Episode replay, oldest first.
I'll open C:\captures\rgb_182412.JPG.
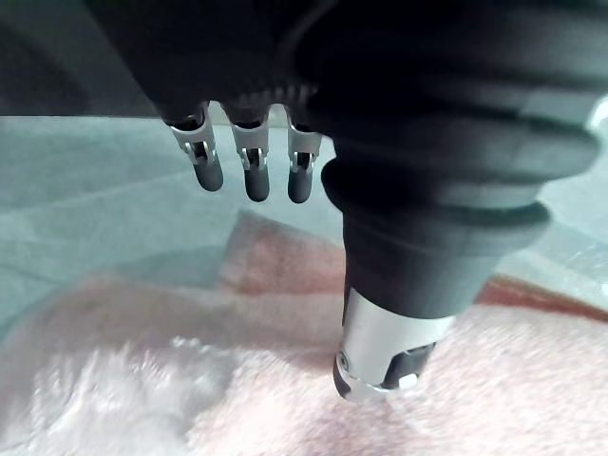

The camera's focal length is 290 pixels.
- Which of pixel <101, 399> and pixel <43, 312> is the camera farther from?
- Pixel <43, 312>
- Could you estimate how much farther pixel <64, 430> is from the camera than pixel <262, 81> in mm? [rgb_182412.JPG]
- Around 59 mm
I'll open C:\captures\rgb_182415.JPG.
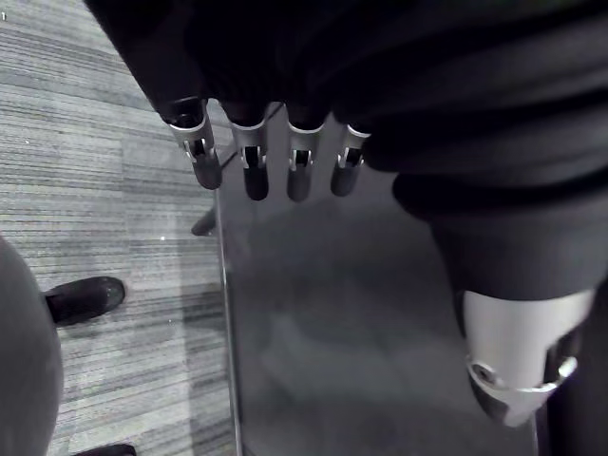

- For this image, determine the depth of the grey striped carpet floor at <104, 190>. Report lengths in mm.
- Around 547 mm
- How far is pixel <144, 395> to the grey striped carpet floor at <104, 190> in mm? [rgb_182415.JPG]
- Around 399 mm
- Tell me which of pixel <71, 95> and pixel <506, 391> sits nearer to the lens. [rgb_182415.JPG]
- Pixel <506, 391>
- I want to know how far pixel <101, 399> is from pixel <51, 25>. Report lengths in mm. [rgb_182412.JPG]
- Around 175 mm
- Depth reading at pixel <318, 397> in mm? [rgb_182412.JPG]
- Around 117 mm
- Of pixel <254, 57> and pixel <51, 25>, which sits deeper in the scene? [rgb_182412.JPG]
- Pixel <51, 25>
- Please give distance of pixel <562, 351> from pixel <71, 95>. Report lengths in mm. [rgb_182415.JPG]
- Around 749 mm
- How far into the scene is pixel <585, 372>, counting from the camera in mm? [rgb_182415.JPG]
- Around 113 mm
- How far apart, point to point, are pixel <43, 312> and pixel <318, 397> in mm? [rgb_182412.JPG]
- Around 169 mm
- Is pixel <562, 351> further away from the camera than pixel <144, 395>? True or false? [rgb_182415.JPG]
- False
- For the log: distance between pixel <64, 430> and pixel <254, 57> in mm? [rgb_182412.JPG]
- Around 173 mm
